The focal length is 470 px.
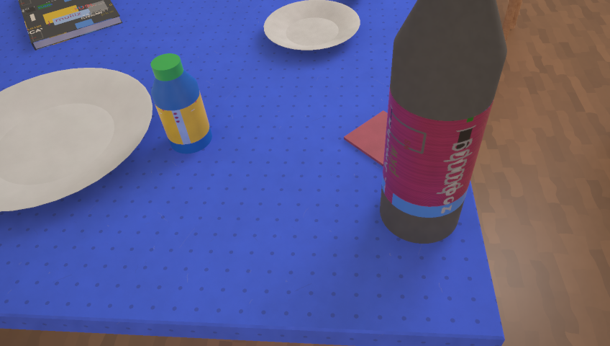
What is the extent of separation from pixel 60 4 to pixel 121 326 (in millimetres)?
616

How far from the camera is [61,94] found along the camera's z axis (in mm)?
615

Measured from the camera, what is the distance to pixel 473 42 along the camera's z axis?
0.288 meters

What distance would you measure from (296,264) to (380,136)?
0.612ft

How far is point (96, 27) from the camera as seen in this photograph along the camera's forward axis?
0.740 metres

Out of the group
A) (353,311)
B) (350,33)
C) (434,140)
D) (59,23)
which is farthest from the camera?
(59,23)

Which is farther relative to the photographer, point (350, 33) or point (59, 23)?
point (59, 23)

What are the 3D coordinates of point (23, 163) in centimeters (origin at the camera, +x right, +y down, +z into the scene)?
(-32.5, -1.0, 53.7)

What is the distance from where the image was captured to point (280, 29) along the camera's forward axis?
69.2 centimetres

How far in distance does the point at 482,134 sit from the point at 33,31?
0.701 metres

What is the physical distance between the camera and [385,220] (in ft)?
1.453

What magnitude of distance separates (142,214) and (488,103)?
1.132 ft

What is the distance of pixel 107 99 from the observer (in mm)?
604

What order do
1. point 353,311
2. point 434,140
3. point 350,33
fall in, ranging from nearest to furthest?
1. point 434,140
2. point 353,311
3. point 350,33

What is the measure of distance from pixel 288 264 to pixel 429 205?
0.138 meters

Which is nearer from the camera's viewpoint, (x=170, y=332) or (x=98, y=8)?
(x=170, y=332)

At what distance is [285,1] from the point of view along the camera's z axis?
76.8 centimetres

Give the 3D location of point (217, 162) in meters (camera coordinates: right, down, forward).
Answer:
(-0.098, -0.012, 0.523)

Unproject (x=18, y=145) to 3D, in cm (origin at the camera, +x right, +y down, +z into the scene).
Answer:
(-34.5, -3.3, 56.0)

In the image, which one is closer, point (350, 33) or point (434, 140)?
point (434, 140)

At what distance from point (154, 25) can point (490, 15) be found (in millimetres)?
593

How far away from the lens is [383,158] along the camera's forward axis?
19.92 inches

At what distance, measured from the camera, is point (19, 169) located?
0.531 meters
